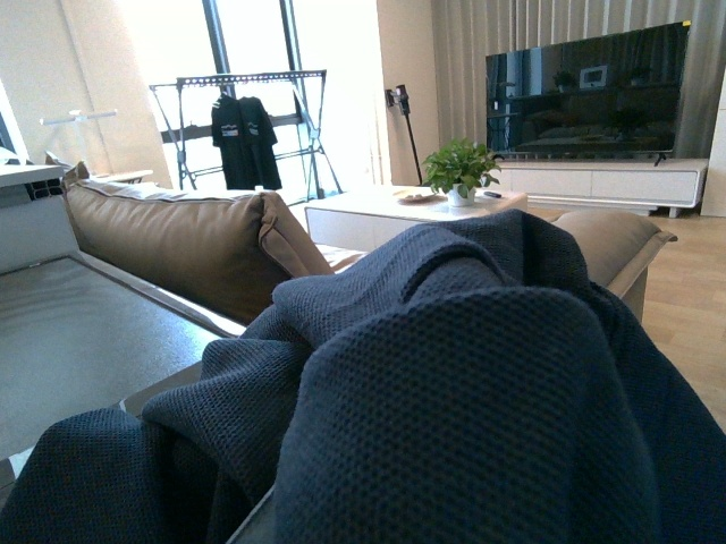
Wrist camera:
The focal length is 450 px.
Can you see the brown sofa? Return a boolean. true
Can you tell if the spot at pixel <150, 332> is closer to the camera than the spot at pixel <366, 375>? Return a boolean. false
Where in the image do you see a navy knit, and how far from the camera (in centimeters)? <454, 397>, 6 cm
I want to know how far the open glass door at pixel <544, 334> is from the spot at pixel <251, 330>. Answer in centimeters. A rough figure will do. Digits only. not in frame
